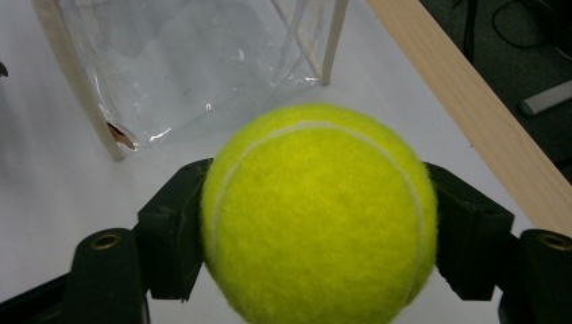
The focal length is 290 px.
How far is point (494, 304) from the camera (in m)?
0.26
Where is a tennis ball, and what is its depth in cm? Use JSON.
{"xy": [319, 216], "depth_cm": 6.1}
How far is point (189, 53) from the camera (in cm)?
33.1
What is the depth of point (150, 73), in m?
0.32
